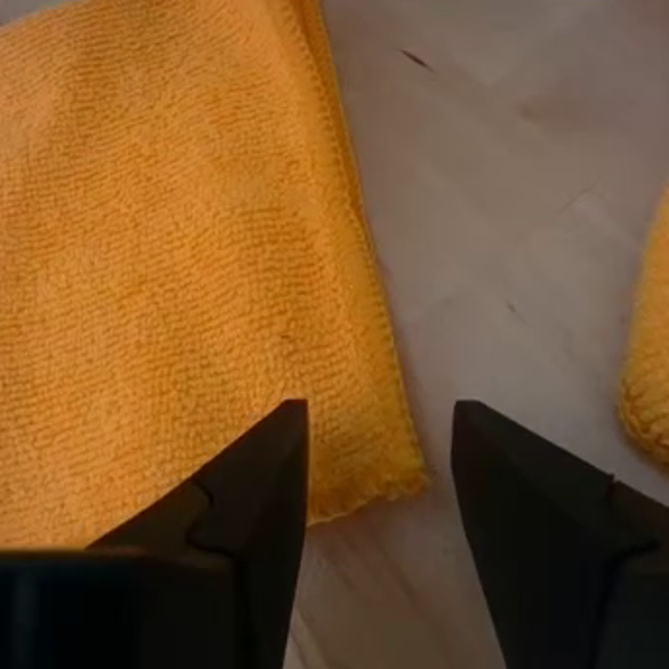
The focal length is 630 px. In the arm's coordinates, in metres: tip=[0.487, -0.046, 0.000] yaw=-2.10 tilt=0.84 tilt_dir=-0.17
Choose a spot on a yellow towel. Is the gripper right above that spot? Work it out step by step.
Yellow towel: pixel (45, 260)
Spot straight below the gripper: (396, 437)
Gap right in the picture ≈ -0.081 m
Gap up in the picture ≈ 0.048 m
Picture right, in the arm's axes = (cos(yaw), sin(yaw)) = (cos(-2.10), sin(-2.10)) = (-0.505, -0.863)
Picture up, in the arm's axes = (-sin(yaw), cos(yaw)) = (0.863, -0.505)
Move = gap right · picture right + gap up · picture up = -0.081 · (-0.505, -0.863) + 0.048 · (0.863, -0.505) = (0.082, 0.046) m
Goal = tip + move = (0.487, -0.046) + (0.082, 0.046) = (0.569, 0.000) m
Length of the move = √(0.082² + 0.046²) = 0.094 m
Lined up (within 0.02 m)? 0.094 ≥ 0.02, so no
